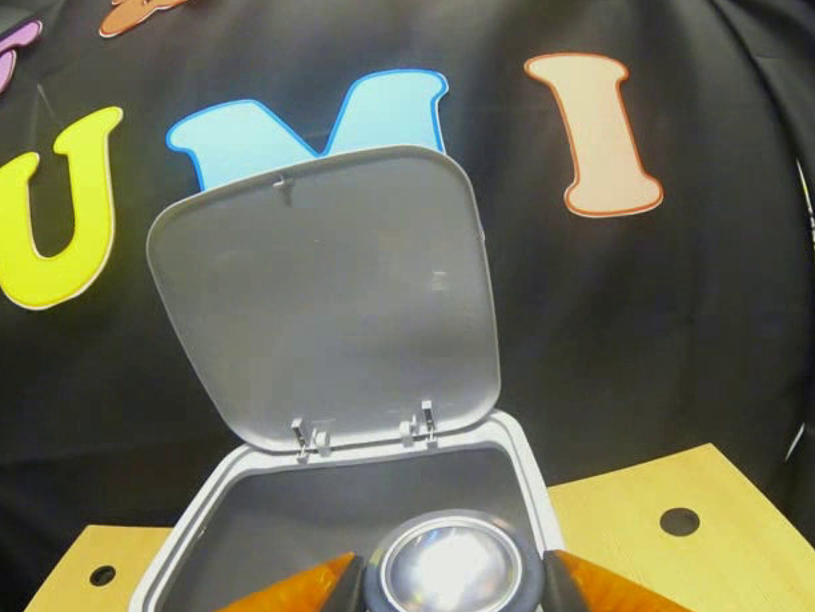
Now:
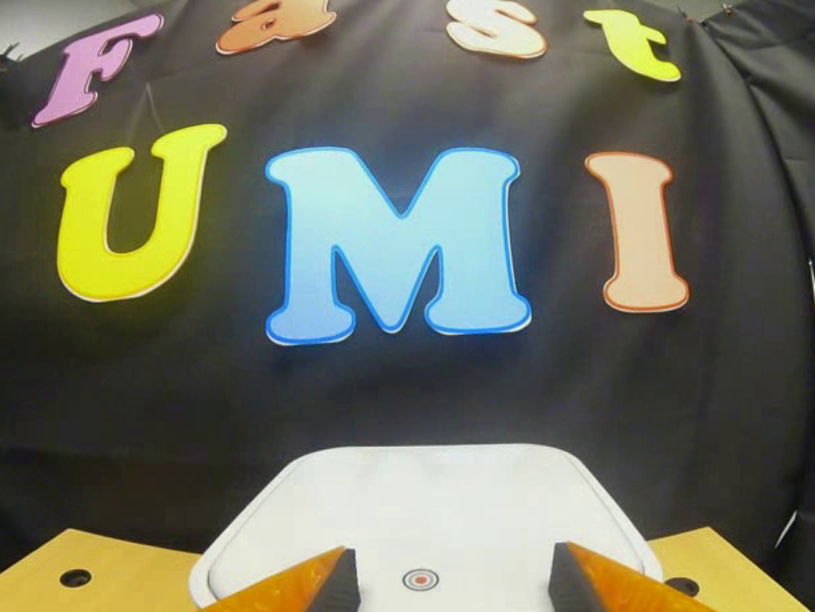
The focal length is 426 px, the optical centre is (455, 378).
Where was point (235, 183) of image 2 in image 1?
[141, 161]
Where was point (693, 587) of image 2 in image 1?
[692, 519]
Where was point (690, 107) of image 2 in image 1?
[639, 6]
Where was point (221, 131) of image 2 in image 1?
[117, 112]
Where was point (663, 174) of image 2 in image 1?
[618, 71]
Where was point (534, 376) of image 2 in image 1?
[499, 302]
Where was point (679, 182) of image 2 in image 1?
[637, 79]
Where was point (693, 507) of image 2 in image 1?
[691, 423]
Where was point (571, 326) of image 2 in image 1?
[533, 242]
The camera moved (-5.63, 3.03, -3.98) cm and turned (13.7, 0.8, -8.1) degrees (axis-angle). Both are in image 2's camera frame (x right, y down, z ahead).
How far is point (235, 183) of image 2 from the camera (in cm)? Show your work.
Same point in image 1: (141, 161)
Lens distortion: too large to triangulate
Depth ~ 46.8 cm
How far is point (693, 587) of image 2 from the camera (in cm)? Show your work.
Same point in image 1: (692, 519)
Lens distortion: too large to triangulate
Depth ~ 44.9 cm
